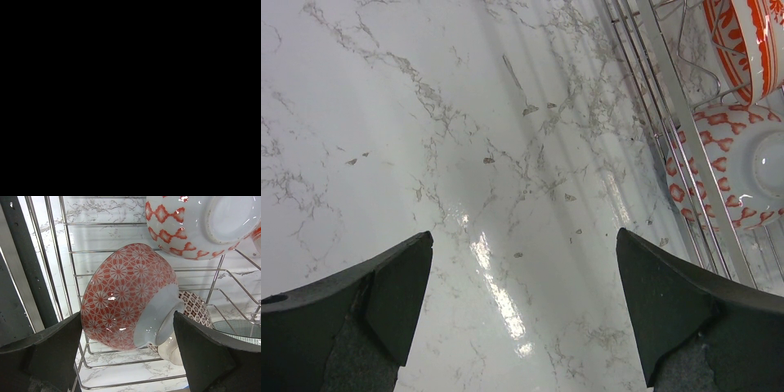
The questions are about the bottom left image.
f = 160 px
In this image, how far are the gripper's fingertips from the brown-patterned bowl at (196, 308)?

108 millimeters away.

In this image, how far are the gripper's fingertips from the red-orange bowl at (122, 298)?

30 millimeters away.

